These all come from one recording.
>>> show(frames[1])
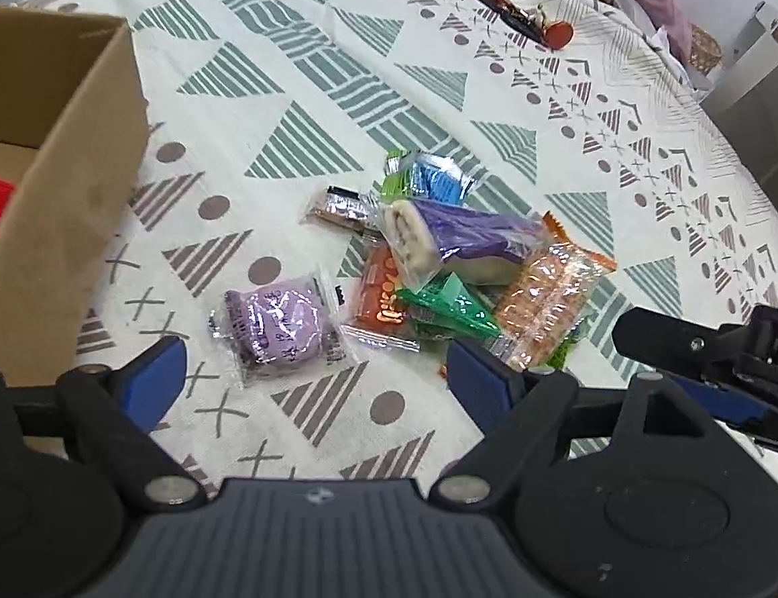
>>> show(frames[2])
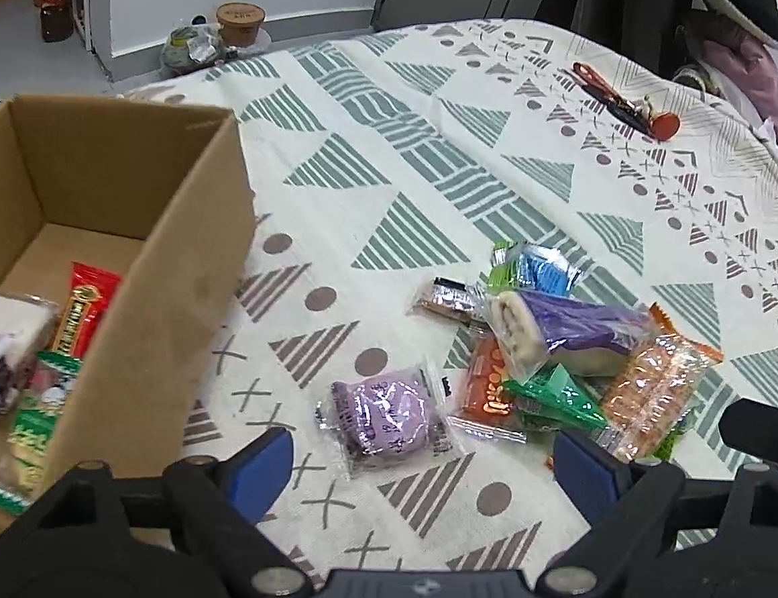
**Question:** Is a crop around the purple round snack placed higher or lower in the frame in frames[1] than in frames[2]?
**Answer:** higher

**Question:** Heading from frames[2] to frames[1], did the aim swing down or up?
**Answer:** down

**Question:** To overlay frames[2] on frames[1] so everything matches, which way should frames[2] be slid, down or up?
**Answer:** up

